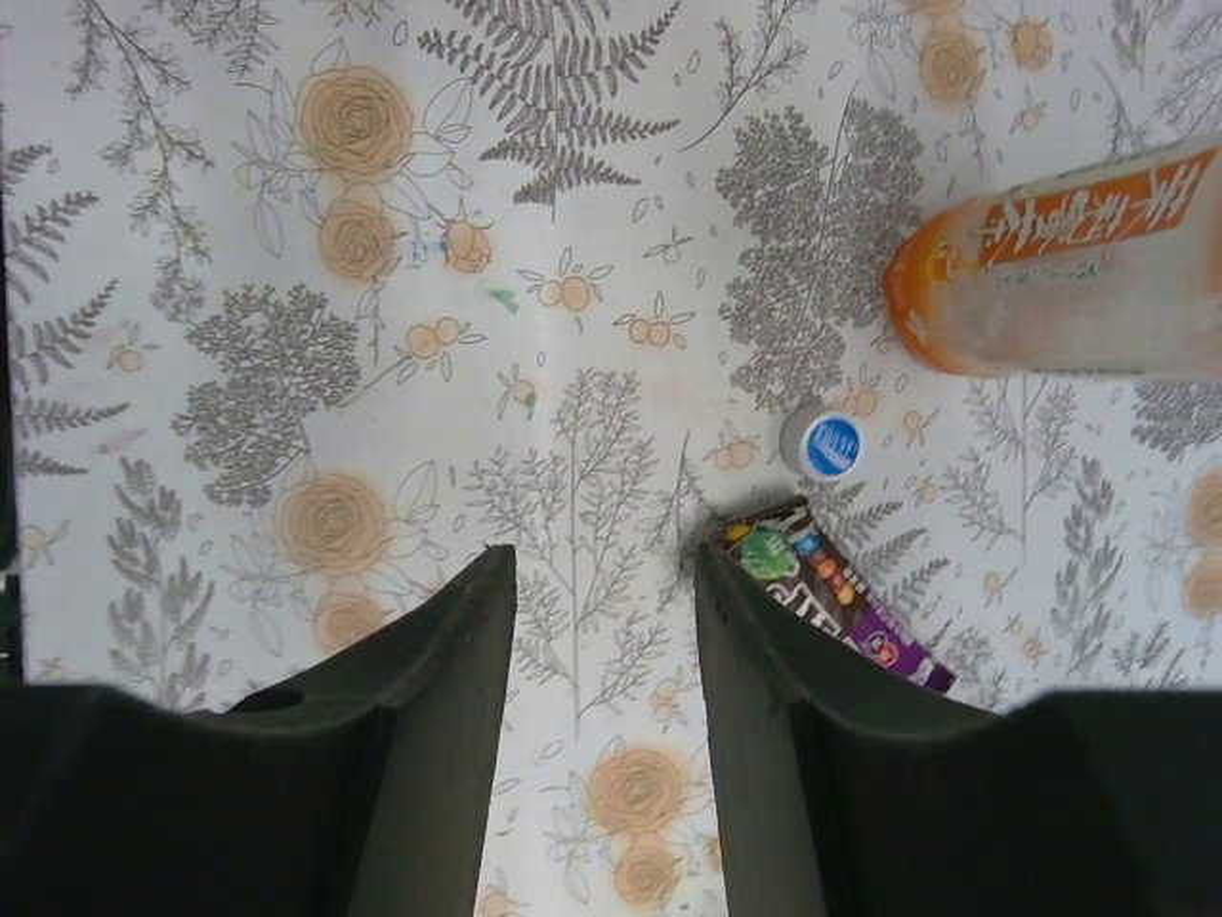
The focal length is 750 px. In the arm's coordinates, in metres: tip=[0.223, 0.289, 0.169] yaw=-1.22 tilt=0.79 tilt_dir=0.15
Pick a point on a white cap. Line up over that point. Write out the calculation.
White cap: pixel (821, 440)
Where the gripper would land: (533, 475)
Gap right in the image ≈ 0.116 m
Gap up in the image ≈ 0.014 m
Image right, in the arm's axes = (cos(yaw), sin(yaw)) = (cos(-1.22), sin(-1.22)) = (0.344, -0.939)
Image up, in the arm's axes = (-sin(yaw), cos(yaw)) = (0.939, 0.344)
Move = gap right · image right + gap up · image up = 0.116 · (0.344, -0.939) + 0.014 · (0.939, 0.344) = (0.053, -0.104) m
Goal = tip + move = (0.223, 0.289) + (0.053, -0.104) = (0.276, 0.185) m
Length of the move = √(0.053² + (-0.104)²) = 0.117 m
Lined up before moving (within 0.02 m)? 0.117 ≥ 0.02, so no
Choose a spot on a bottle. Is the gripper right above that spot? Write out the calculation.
Bottle: pixel (1089, 268)
Where the gripper would land: (533, 475)
Gap right in the image ≈ 0.147 m
Gap up in the image ≈ 0.069 m
Image right, in the arm's axes = (cos(yaw), sin(yaw)) = (cos(-1.22), sin(-1.22)) = (0.344, -0.939)
Image up, in the arm's axes = (-sin(yaw), cos(yaw)) = (0.939, 0.344)
Move = gap right · image right + gap up · image up = 0.147 · (0.344, -0.939) + 0.069 · (0.939, 0.344) = (0.115, -0.114) m
Goal = tip + move = (0.223, 0.289) + (0.115, -0.114) = (0.338, 0.175) m
Length of the move = √(0.115² + (-0.114)²) = 0.162 m
Lined up (within 0.02 m)? 0.162 ≥ 0.02, so no
